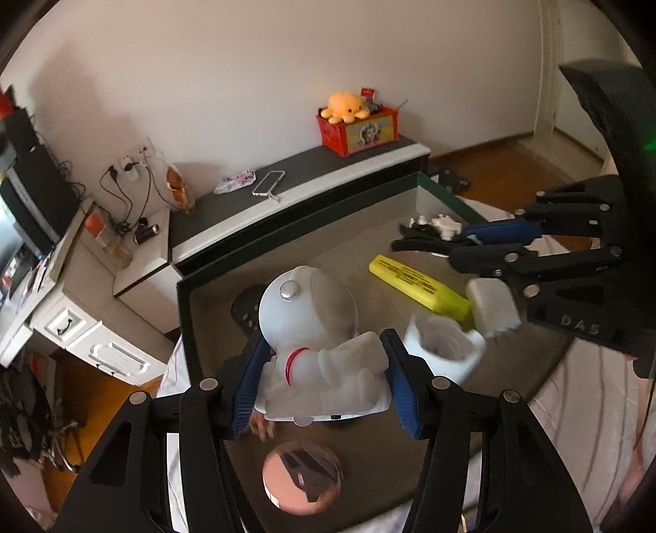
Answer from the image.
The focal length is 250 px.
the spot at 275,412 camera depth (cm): 8.1
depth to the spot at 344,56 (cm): 85.3
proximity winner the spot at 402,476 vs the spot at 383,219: spot at 402,476
